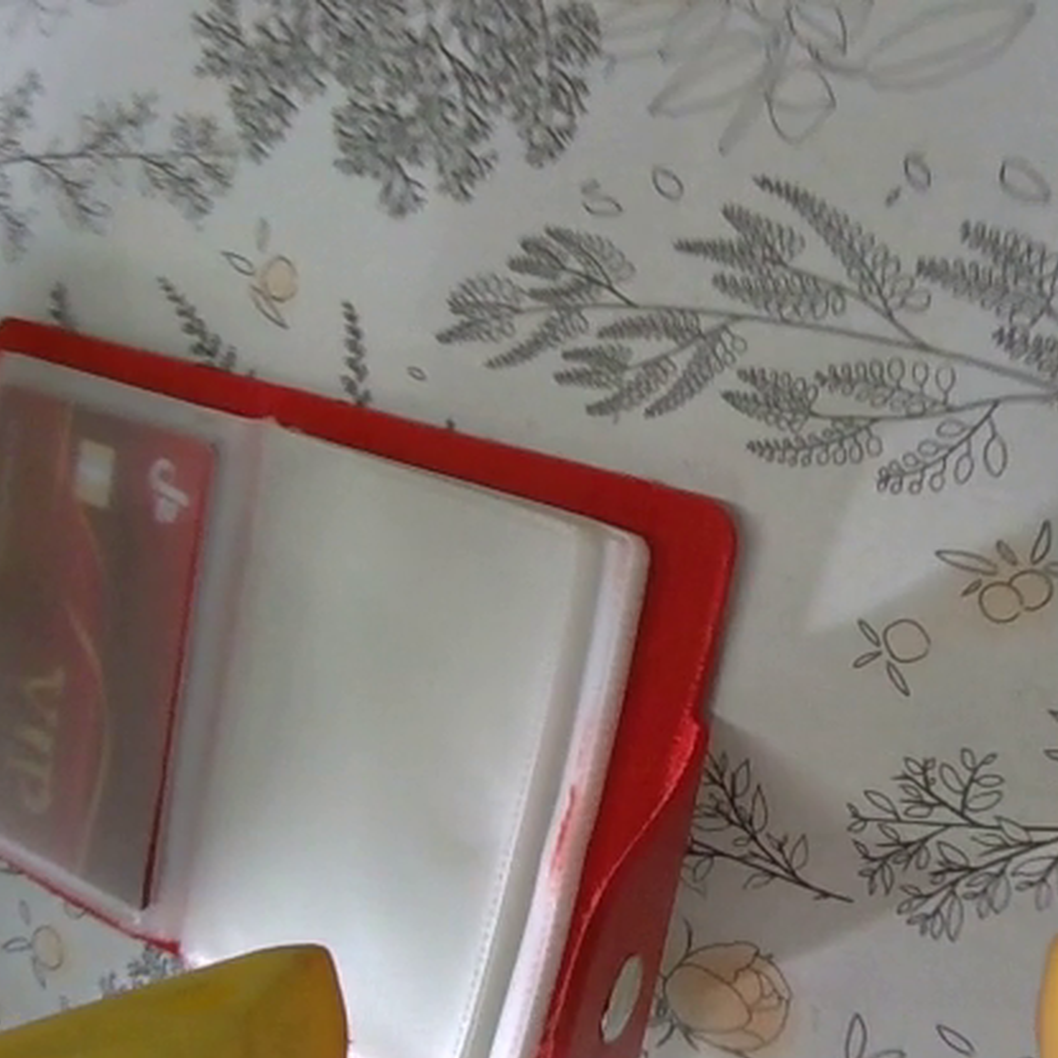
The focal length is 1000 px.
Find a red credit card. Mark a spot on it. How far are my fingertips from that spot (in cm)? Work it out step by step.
Where the fingertips would meet: at (693, 990), depth: about 9.3 cm
Red credit card: at (93, 503), depth: about 17.4 cm
Ahead = object depth - fingertip depth = 17.4 - 9.3 = 8.1 cm
Right of the fingertips: about -10.5 cm
Down from the fingertips: about -5.5 cm
Total distance = sqrt(ahead^2 + right^2 + down^2) = sqrt(8.1^2 + (-10.5)^2 + (-5.5)^2) = 14.4 cm
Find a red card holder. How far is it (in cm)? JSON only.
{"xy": [597, 1021], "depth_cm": 12.9}
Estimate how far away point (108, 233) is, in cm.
18.3
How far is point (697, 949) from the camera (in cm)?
14.3
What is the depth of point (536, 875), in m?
0.147
